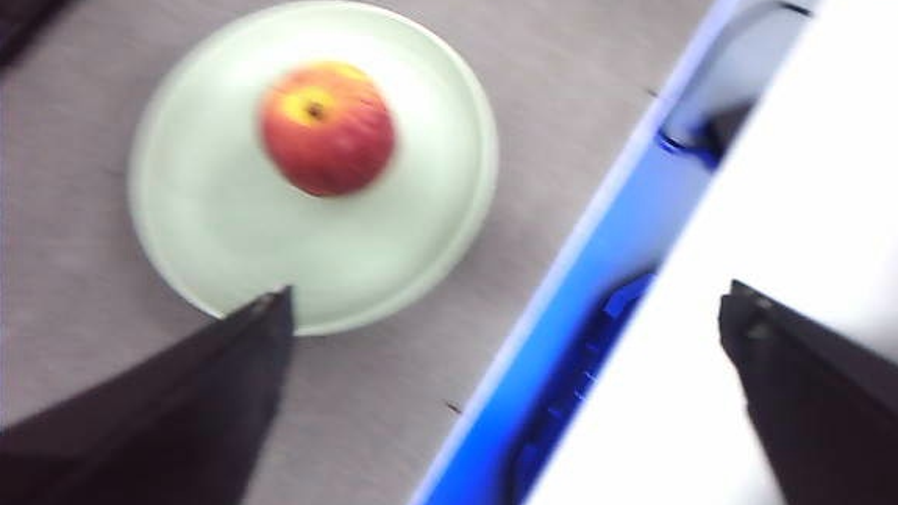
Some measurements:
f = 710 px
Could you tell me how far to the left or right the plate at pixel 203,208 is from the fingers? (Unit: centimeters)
Left by 18 centimeters
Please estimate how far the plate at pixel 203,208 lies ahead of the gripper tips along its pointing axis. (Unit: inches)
Approx. 10 inches
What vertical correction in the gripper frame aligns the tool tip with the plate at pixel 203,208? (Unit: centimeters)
Down by 10 centimeters
